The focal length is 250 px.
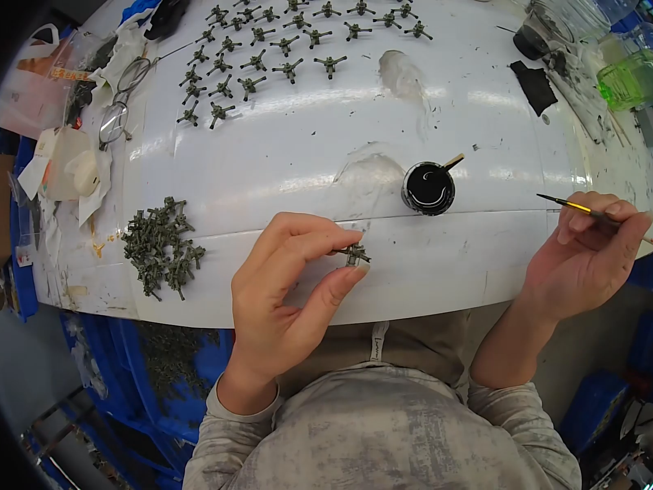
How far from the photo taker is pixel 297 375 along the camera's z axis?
1.109ft

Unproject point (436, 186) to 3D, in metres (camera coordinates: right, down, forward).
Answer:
(0.077, -0.041, 0.161)

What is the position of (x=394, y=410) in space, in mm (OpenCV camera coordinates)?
(61, 157, 193)

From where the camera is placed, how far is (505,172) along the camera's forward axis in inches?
7.20

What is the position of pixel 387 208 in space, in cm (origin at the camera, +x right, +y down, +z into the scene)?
(4.9, -2.9, 19.5)

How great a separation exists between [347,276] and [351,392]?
17.3 cm

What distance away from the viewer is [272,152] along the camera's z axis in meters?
0.198

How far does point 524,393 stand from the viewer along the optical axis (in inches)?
7.58

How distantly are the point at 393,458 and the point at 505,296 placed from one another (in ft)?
0.605

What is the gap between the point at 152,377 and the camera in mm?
567

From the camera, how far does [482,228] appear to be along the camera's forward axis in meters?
0.191

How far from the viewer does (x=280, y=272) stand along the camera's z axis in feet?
0.424

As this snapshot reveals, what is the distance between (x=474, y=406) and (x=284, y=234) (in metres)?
0.332

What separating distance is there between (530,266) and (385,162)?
151 mm

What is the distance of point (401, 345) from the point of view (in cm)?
34.4

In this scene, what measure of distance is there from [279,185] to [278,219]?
0.065 m

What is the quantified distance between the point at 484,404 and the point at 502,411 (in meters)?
0.036

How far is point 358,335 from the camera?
0.365 meters
